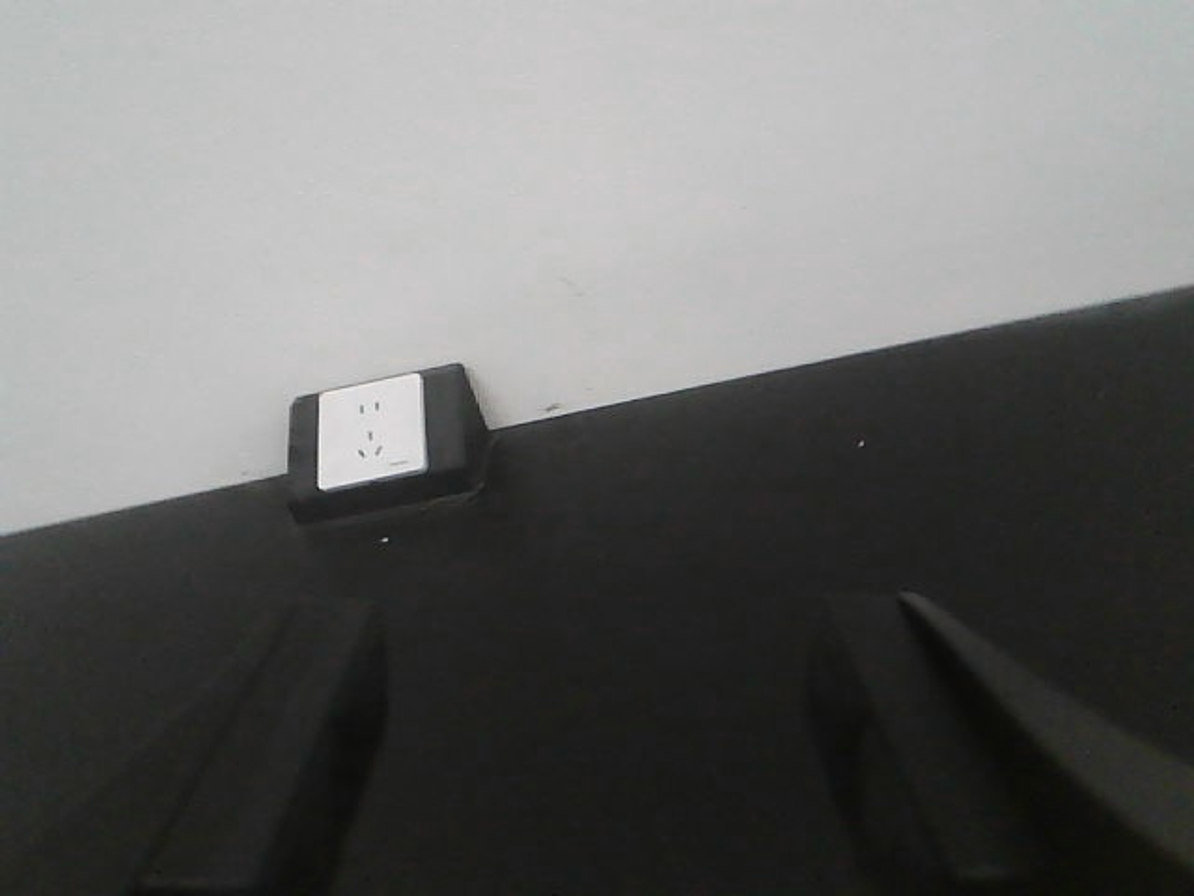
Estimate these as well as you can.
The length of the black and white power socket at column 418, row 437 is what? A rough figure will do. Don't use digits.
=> One hundred fifty-four millimetres
